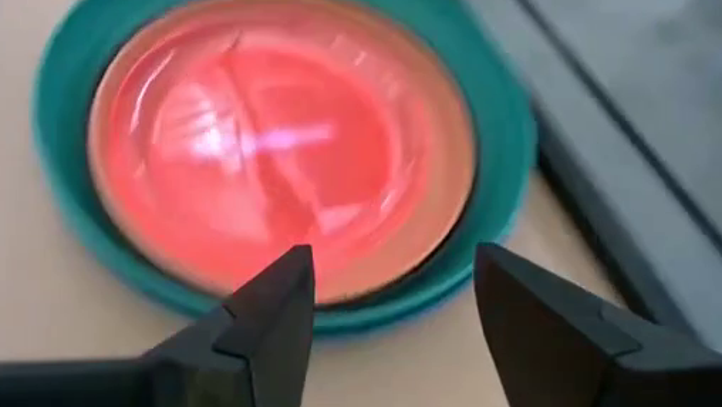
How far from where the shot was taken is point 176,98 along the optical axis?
22.3 cm

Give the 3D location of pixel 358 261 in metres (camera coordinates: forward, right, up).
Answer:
(0.201, -0.001, -0.025)

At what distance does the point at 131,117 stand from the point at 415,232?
0.468 feet

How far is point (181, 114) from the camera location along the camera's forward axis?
221 mm

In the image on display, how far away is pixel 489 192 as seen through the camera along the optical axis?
23.8cm

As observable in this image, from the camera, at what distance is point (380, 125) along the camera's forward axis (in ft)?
0.838

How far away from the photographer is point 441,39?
28.8cm

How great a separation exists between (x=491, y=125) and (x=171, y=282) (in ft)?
0.604

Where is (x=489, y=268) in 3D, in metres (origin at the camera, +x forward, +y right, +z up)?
(0.095, 0.026, -0.013)

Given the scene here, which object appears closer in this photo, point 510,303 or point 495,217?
point 510,303

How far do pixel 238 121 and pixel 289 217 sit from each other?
59mm

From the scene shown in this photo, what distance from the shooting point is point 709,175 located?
1424 mm

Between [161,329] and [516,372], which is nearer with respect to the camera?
[516,372]

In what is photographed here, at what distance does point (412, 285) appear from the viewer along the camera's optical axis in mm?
210

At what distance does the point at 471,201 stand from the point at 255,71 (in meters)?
0.134

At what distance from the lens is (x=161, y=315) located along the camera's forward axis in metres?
0.211

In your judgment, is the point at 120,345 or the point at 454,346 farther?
the point at 454,346
